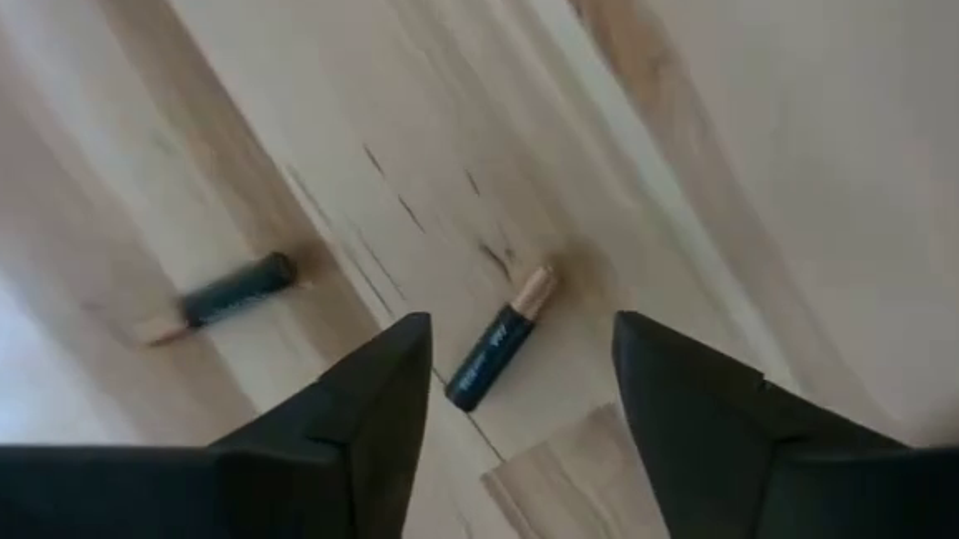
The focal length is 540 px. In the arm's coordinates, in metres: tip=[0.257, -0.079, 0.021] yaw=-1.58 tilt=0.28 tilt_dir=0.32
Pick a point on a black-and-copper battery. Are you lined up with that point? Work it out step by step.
Black-and-copper battery: pixel (508, 330)
Spot straight below the gripper: (532, 300)
Gap right in the picture ≈ -0.007 m
Gap up in the picture ≈ -0.008 m
Picture right, in the arm's axes = (cos(yaw), sin(yaw)) = (cos(-1.58), sin(-1.58)) = (-0.009, -1.000)
Picture up, in the arm's axes = (-sin(yaw), cos(yaw)) = (1.000, -0.009)
Move = gap right * picture right + gap up * picture up = -0.007 * (-0.009, -1.000) + (-0.008) * (1.000, -0.009) = (-0.008, 0.007) m
Goal = tip + move = (0.257, -0.079) + (-0.008, 0.007) = (0.249, -0.072) m
Distance to move = sqrt((-0.008)^2 + 0.007^2) = 0.011 m
Lined up (within 0.02 m)? 0.011 < 0.02, so yes
